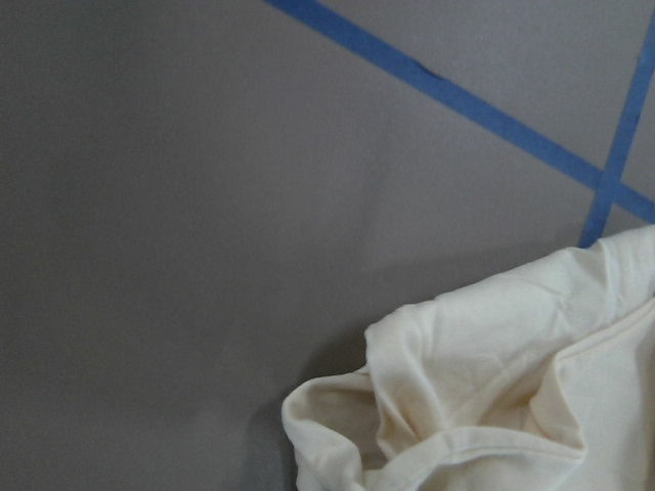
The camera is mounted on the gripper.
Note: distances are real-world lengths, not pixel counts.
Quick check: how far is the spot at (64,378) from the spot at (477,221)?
16.4 centimeters

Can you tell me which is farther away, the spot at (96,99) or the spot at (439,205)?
The spot at (439,205)

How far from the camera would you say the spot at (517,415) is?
20.0 centimeters

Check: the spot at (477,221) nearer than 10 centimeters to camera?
No

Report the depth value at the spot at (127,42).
16.3 centimeters

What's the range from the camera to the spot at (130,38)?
16.3 centimeters

